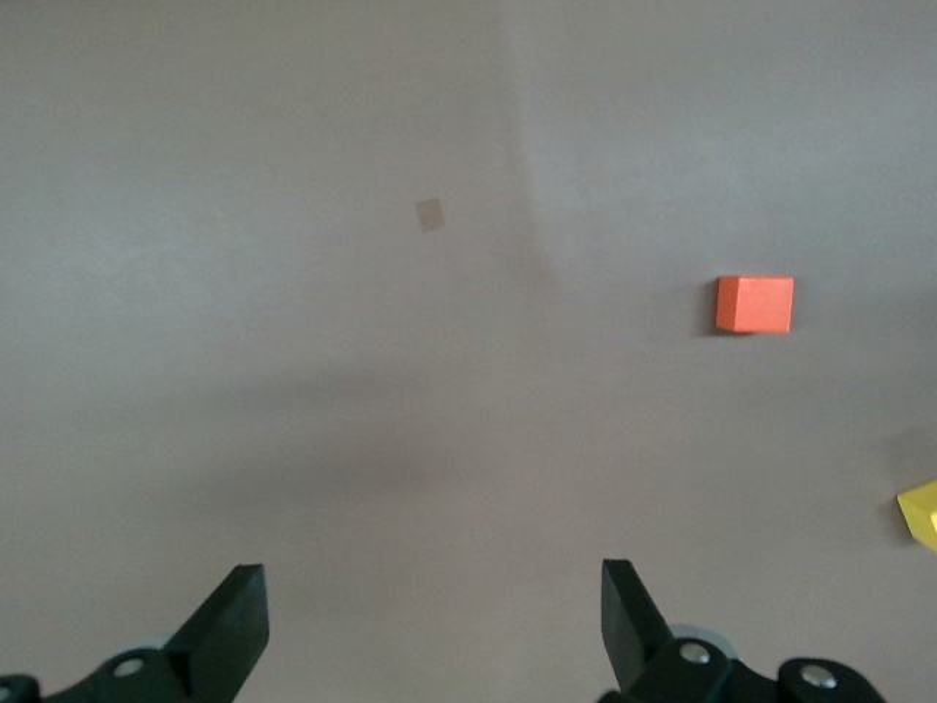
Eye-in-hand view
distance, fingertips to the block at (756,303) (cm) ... 44
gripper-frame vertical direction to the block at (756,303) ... up
